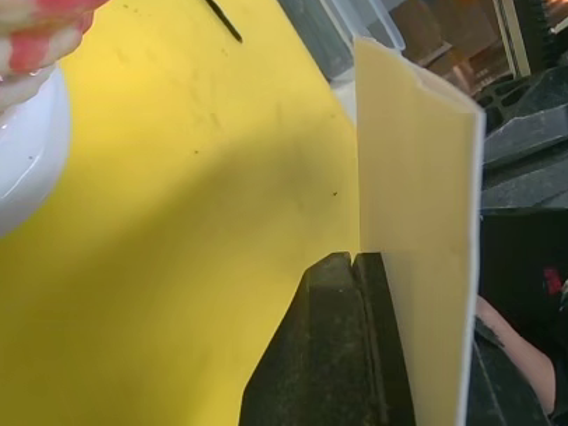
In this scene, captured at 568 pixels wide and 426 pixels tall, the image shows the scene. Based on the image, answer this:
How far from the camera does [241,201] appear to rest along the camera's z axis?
0.24 meters

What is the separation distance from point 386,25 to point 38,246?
1.433 ft

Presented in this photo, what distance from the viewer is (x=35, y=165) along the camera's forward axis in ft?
0.47

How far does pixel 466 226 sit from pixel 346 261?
3.5 centimetres

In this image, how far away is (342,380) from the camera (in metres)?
0.06

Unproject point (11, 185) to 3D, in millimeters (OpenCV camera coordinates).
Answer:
(-65, -7, 137)

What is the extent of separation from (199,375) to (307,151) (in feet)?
0.58

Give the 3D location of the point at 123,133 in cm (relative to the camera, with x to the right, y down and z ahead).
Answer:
(-5.6, -2.7, 19.7)

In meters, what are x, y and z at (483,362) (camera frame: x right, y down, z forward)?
(0.024, 0.018, 0.063)

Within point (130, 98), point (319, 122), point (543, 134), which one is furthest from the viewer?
point (319, 122)

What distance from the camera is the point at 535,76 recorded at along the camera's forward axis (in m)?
0.12

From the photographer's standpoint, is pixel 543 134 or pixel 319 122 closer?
pixel 543 134

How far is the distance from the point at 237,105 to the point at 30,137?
142 millimetres

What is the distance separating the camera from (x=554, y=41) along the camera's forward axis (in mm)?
153

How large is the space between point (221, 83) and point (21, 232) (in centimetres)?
15.0

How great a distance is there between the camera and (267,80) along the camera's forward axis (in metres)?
0.33

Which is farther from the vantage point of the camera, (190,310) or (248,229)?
(248,229)

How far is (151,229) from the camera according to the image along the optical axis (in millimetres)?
185

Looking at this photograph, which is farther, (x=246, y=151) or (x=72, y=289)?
(x=246, y=151)

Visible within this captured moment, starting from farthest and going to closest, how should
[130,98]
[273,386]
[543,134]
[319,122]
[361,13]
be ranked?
[361,13], [319,122], [130,98], [543,134], [273,386]

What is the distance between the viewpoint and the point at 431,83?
6.5 centimetres

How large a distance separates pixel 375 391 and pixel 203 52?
0.797 feet

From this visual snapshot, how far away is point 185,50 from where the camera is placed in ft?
0.86
